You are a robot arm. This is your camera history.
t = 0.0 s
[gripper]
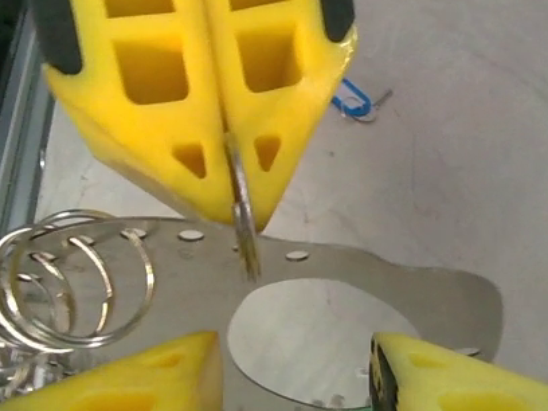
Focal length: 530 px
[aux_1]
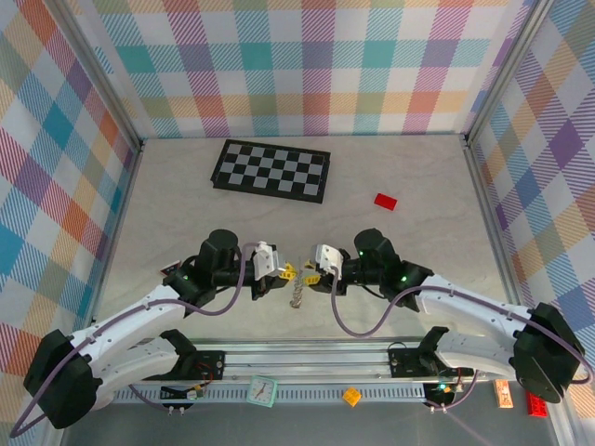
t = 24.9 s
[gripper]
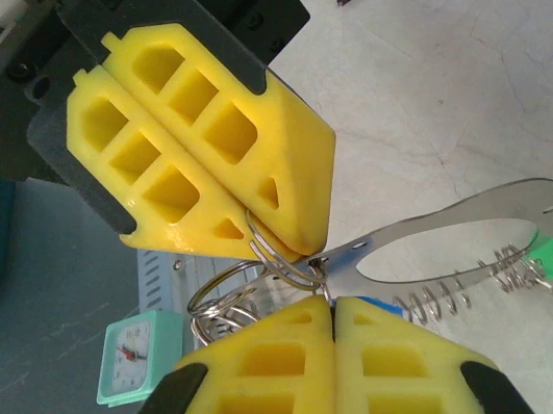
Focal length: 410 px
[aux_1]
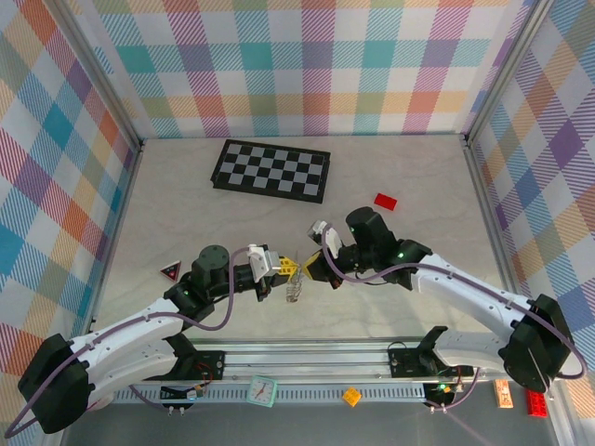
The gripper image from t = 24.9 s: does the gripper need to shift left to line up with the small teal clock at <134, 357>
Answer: yep
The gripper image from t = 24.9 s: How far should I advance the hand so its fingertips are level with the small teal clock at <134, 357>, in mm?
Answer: ~150 millimeters
